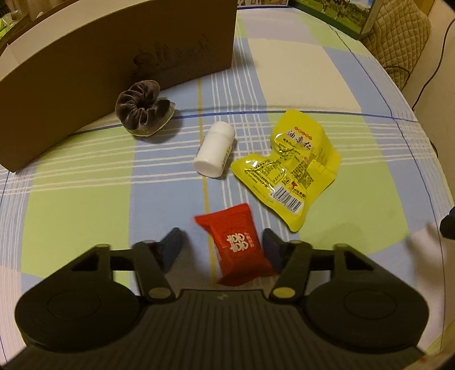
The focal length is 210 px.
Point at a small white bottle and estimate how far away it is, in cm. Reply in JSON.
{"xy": [209, 162], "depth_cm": 17.3}
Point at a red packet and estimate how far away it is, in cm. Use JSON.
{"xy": [231, 228], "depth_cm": 15.0}
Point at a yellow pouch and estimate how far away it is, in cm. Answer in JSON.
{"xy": [286, 180], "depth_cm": 18.1}
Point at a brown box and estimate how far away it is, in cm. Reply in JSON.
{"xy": [70, 84], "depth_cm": 15.5}
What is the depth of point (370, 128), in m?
0.230
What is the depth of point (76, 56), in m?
0.135
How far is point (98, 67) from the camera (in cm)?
16.0
